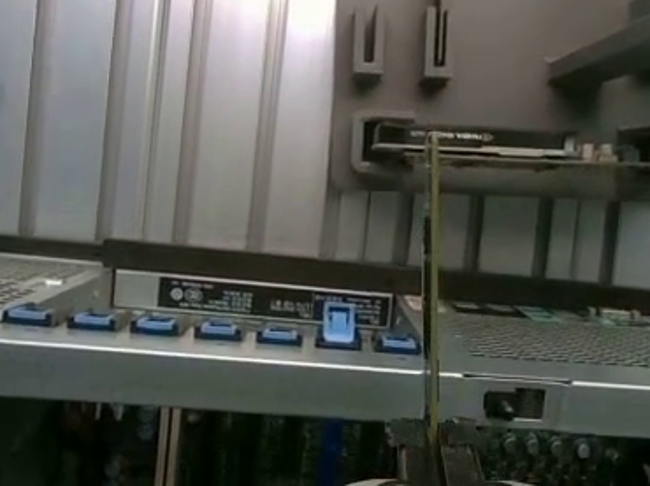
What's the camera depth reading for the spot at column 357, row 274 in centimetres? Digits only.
36.4
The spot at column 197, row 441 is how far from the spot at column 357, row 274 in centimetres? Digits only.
11.8
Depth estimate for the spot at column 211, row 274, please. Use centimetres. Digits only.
36.2
